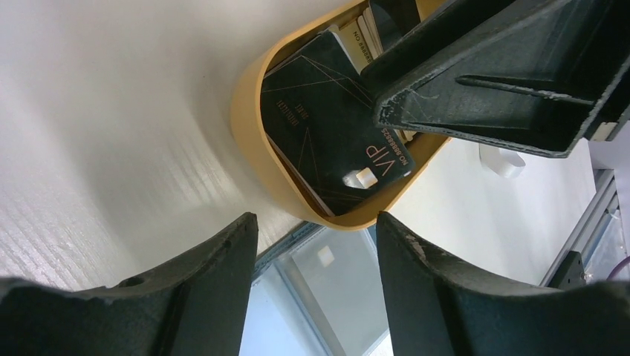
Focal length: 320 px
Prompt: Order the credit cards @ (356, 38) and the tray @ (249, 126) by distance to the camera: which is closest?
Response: the tray

